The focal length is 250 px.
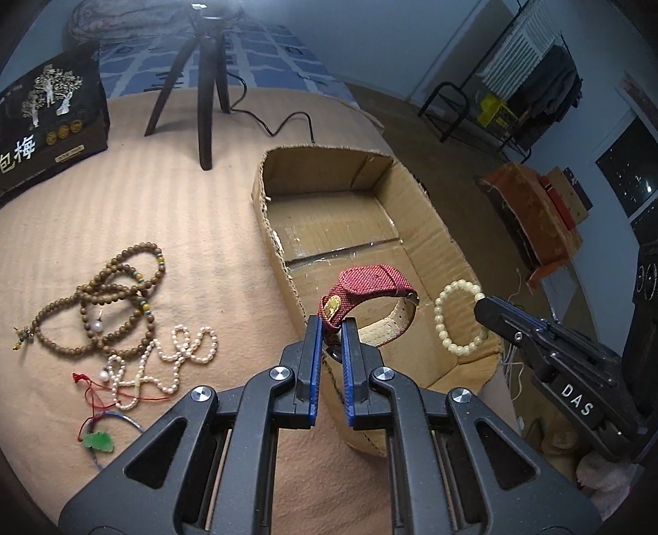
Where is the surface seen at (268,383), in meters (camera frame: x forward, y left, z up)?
(0.073, 0.020, -0.040)

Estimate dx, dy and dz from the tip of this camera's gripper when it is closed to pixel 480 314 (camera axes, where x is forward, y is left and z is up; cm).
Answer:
(1.5, -10.1, -0.2)

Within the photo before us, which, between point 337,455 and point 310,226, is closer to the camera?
point 337,455

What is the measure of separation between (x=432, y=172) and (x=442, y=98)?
2.523 ft

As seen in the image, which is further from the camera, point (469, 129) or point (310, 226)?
point (469, 129)

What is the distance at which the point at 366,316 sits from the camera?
231mm

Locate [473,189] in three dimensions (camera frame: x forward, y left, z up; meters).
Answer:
(1.299, -0.862, 0.418)

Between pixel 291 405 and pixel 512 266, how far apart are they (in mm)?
1386

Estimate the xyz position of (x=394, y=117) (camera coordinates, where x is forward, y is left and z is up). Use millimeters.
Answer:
(1389, -411, 895)

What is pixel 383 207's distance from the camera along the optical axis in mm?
310

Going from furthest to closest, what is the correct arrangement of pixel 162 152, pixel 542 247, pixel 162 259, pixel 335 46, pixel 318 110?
1. pixel 335 46
2. pixel 542 247
3. pixel 318 110
4. pixel 162 152
5. pixel 162 259

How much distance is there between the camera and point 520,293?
98.9 cm

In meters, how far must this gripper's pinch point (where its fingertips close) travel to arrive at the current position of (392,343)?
0.12

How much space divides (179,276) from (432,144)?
160.9 centimetres

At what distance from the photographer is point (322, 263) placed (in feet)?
0.79

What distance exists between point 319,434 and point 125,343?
170 millimetres

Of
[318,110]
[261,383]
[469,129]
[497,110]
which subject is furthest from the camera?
[469,129]

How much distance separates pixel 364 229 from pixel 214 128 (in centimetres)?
24.9

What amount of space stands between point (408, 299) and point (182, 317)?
165 millimetres

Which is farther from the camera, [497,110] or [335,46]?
[497,110]

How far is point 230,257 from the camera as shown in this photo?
0.702 ft

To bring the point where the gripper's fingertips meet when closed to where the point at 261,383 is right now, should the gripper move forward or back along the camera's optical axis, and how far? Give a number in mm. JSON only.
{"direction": "back", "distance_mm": 58}

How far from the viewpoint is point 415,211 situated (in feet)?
0.90

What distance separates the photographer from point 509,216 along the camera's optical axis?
1234 millimetres

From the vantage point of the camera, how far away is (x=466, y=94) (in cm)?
159.3

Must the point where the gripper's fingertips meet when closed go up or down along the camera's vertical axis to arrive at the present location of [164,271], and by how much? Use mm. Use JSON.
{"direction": "up", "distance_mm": 25}

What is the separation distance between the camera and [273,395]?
2.74 inches
